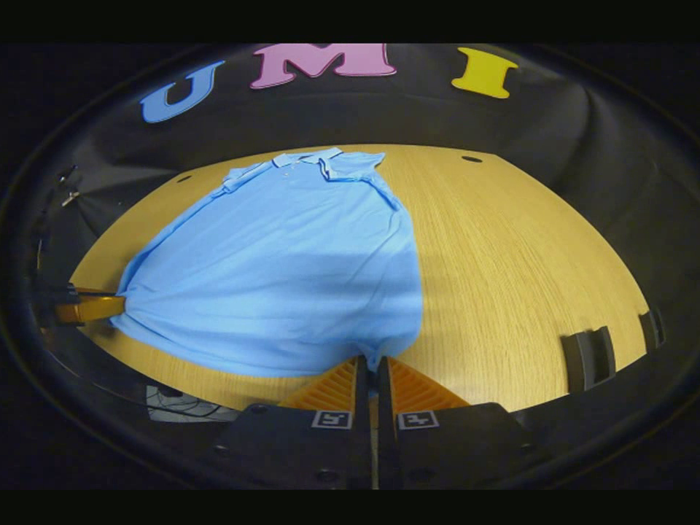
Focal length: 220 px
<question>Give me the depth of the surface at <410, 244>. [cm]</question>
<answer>24 cm</answer>
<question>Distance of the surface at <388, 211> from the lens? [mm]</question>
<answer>287 mm</answer>
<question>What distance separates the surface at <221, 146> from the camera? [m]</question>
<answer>0.58 m</answer>
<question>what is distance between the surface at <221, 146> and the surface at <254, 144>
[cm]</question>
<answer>15 cm</answer>
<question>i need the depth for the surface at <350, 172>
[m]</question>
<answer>0.39 m</answer>
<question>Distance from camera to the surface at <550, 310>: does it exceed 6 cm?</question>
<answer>yes</answer>
